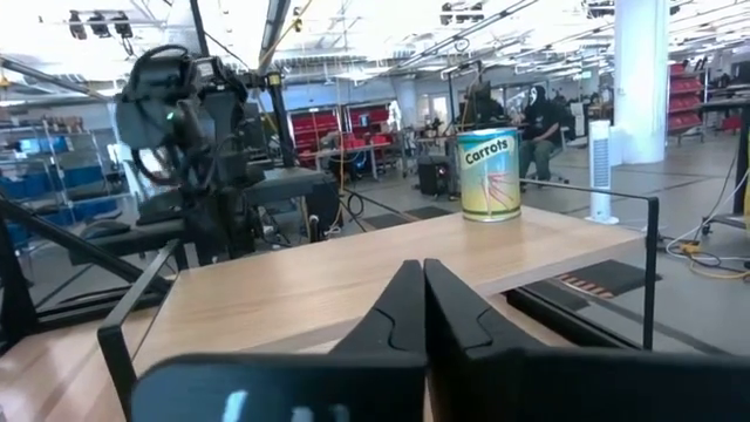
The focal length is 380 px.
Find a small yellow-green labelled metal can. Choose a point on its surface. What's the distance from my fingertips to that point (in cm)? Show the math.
Where the fingertips would meet: at (413, 278), depth ≈ 10.9 cm
Small yellow-green labelled metal can: at (488, 147), depth ≈ 42.4 cm
Ahead = object depth - fingertip depth = 42.4 - 10.9 = 31.5 cm
Right of the fingertips ≈ 11.4 cm
Down from the fingertips ≈ -9.3 cm
Distance = sqrt(ahead^2 + right^2 + down^2) = sqrt(31.5^2 + 11.4^2 + (-9.3)^2) = 34.8 cm
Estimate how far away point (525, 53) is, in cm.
467.9
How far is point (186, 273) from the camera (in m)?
0.393
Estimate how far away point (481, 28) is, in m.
4.558
